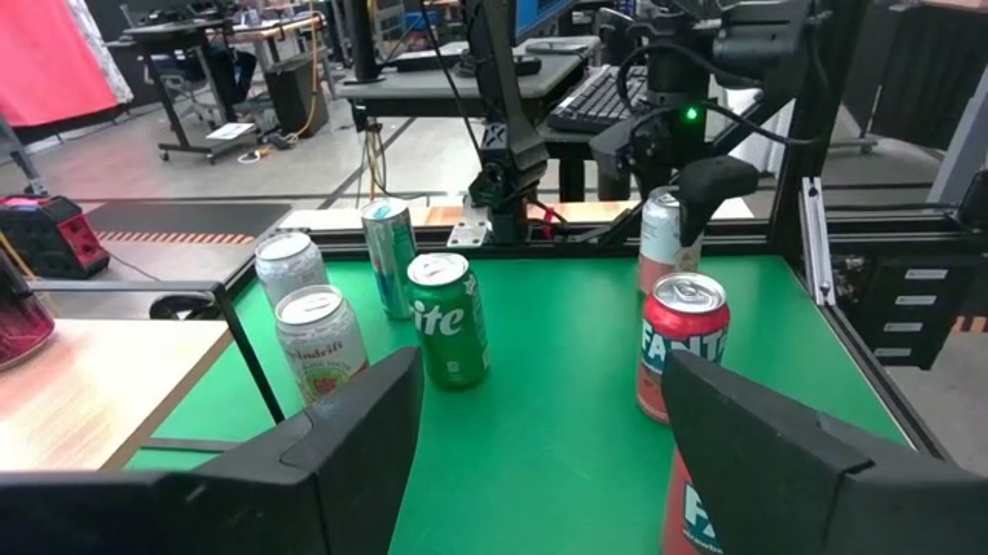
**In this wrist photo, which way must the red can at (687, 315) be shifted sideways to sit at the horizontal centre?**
left

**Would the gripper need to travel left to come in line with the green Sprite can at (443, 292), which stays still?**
yes

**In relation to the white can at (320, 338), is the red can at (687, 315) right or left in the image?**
right

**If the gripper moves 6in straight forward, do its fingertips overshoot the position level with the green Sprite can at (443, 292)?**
no

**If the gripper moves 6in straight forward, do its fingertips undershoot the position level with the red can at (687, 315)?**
yes

